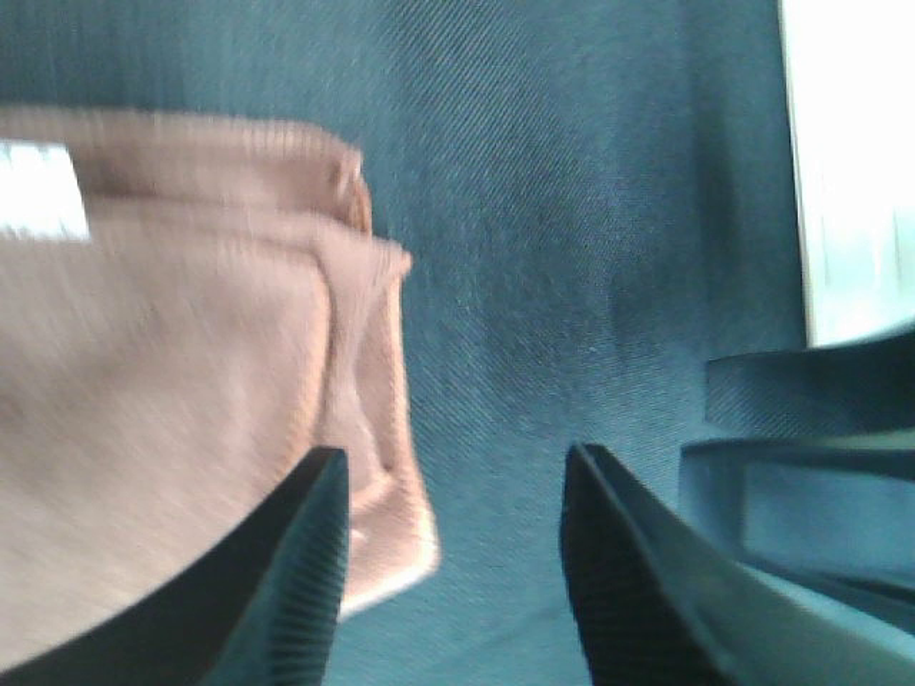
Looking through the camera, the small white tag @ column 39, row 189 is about 0.17m away.
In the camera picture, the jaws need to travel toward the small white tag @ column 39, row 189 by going up.
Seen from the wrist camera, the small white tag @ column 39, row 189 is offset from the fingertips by 0.10m left.
